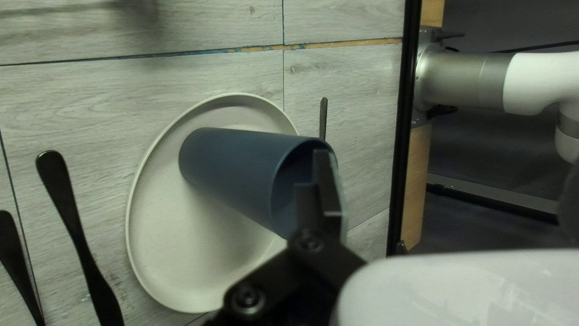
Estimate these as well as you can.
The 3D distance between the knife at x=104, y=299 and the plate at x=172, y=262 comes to 7.5 centimeters.
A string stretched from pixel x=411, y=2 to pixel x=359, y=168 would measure 28.7 centimeters.
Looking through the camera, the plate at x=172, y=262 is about 43.2 centimeters away.
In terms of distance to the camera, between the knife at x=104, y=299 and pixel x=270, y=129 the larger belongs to pixel x=270, y=129.
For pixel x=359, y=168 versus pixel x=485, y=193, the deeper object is pixel x=485, y=193.
